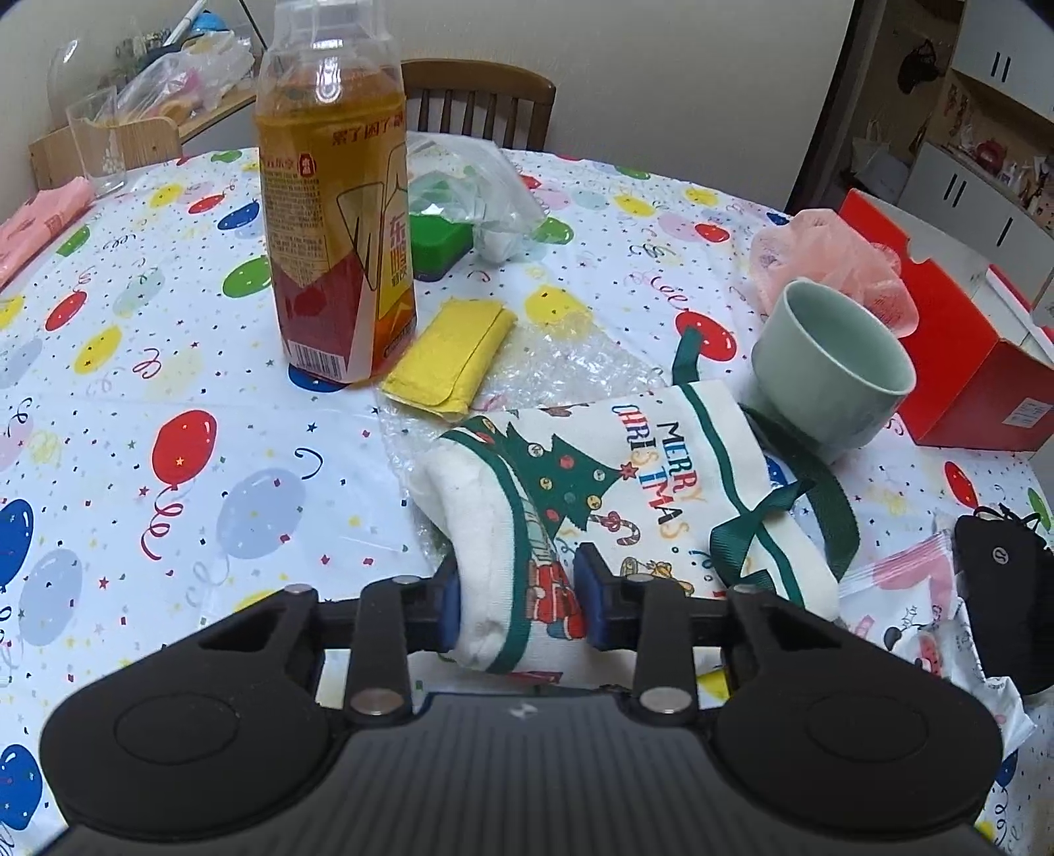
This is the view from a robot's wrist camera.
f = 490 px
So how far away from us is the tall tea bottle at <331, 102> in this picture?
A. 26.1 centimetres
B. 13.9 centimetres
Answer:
B
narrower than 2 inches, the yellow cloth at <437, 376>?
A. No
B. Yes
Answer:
B
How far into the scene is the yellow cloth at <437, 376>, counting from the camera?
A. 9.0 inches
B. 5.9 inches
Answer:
A
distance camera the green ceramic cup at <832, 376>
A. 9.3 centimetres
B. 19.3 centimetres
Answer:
B
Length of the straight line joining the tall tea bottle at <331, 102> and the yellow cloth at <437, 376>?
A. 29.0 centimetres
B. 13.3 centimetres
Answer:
B
